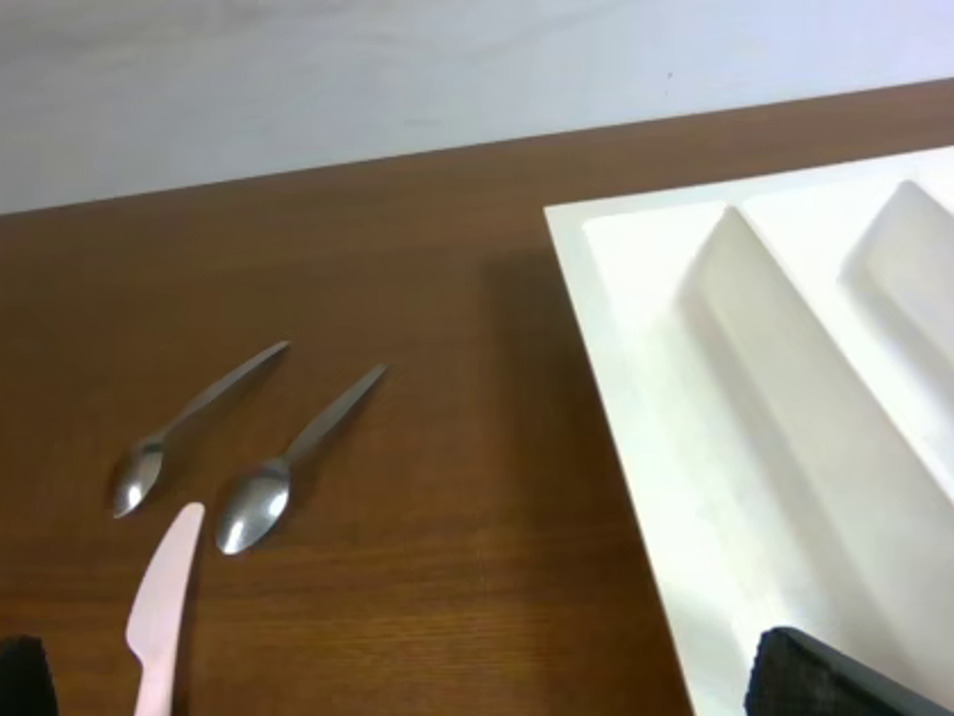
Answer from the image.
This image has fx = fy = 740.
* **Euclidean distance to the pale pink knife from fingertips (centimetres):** 22.1
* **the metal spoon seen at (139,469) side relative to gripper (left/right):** left
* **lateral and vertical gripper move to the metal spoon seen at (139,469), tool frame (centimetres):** 12.9 to the left and 10.9 down
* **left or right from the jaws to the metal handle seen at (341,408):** left
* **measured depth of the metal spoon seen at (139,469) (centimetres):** 35.5
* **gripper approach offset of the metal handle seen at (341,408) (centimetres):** 26.2
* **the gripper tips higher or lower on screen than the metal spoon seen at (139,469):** lower
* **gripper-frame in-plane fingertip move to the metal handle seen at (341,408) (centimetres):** 3.2 to the left and 8.9 down
